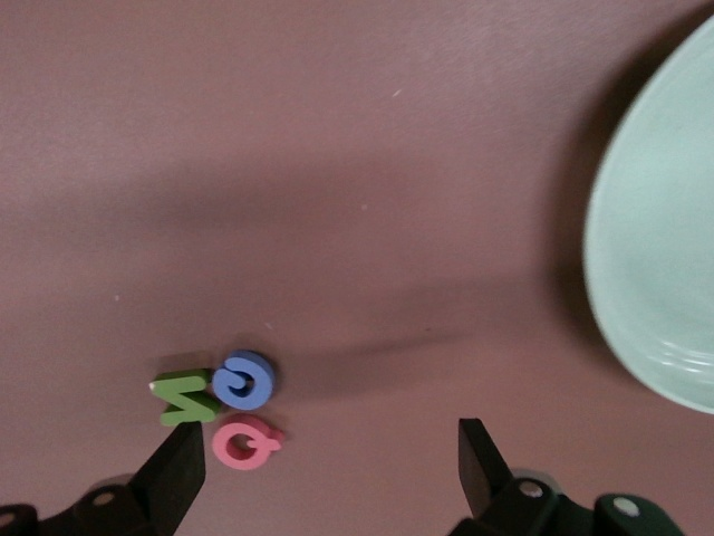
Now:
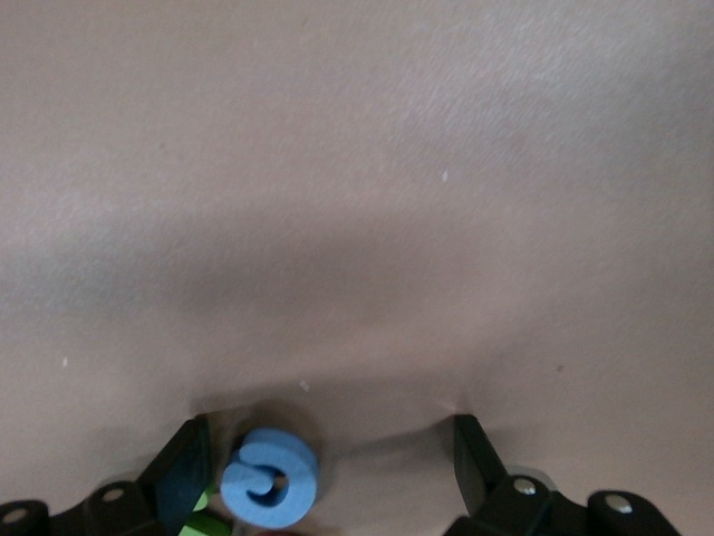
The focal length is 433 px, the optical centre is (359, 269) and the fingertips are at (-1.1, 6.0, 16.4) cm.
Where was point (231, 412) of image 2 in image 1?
[220, 339]
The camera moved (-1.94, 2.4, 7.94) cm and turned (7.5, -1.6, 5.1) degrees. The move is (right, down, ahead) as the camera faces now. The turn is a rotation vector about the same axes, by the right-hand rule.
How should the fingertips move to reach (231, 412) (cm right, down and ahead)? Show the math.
Match in image 1: (220, 339)
Lens distortion: small
Without the rotation = (220, 339) rotated by (-7.5, 1.6, -5.1) degrees = (238, 410)
Parallax in x = 238 − 231 = 7 px, too small to triangulate
Depth by eye ≈ 14.4 cm
Right of the camera = (x − centre x) × depth / focal length = (231 − 359) × 14.4 / 433 = -4.3 cm
Down from the camera = (y − centre y) × depth / focal length = (412 − 269) × 14.4 / 433 = 4.8 cm
Offset = (right, down, depth) − fingertips = (-4.3, 4.8, 14.4) − (-1.1, 6.0, 16.4) = (-3.2, -1.2, -2.0) cm
Would the fingertips close on that exact spot? maybe
